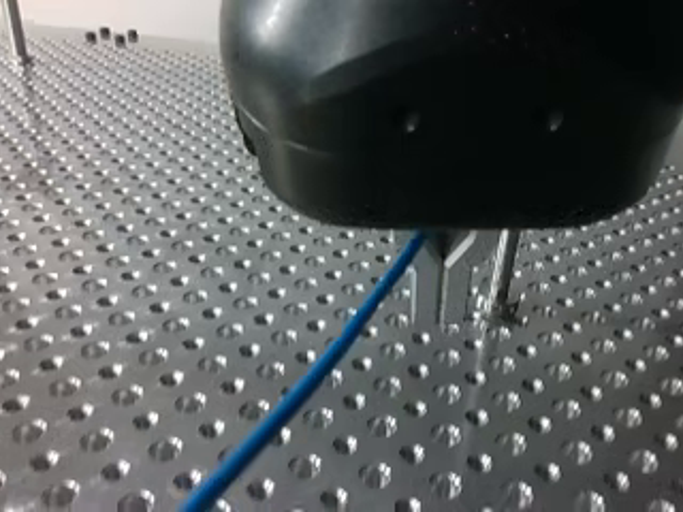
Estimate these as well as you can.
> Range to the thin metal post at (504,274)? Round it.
approx. 25 centimeters
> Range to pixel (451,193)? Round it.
approx. 9 centimeters
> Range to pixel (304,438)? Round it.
approx. 19 centimeters
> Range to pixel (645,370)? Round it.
approx. 23 centimeters
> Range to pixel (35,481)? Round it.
approx. 18 centimeters
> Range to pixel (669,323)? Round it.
approx. 26 centimeters
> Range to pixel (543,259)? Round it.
approx. 30 centimeters
